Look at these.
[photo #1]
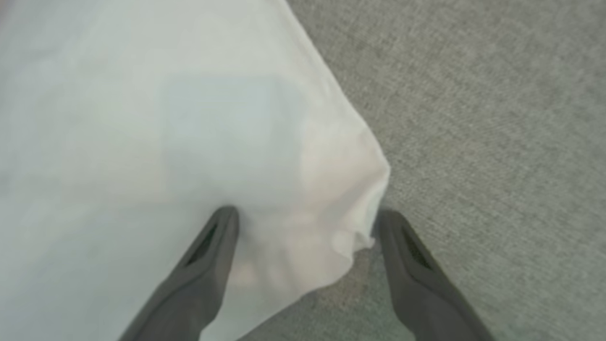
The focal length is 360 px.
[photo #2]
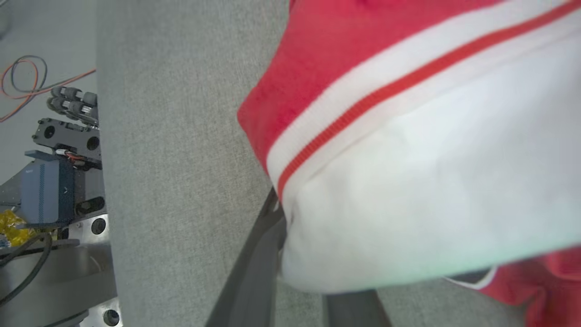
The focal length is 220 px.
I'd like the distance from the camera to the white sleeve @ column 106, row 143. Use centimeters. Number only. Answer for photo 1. 8.7
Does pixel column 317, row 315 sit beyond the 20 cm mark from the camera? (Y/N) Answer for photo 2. N.
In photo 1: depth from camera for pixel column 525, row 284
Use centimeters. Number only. 10.1
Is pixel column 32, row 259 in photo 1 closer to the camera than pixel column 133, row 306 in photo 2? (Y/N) Y.
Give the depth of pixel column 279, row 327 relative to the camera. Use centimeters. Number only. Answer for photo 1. 9.8
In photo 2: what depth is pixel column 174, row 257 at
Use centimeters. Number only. 13.0
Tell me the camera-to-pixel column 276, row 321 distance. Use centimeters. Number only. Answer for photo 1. 9.8
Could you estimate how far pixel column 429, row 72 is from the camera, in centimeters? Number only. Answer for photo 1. 9.2
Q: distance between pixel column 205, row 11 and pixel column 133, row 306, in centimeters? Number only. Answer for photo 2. 20.0
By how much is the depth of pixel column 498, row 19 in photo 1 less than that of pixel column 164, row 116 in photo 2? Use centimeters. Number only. 5.5
